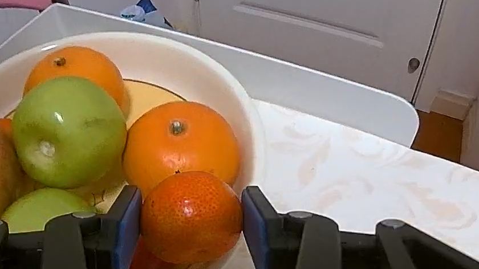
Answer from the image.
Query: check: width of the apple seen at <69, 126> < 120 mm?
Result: Yep
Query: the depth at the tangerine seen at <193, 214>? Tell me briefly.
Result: The camera sees the tangerine seen at <193, 214> at a depth of 125 mm.
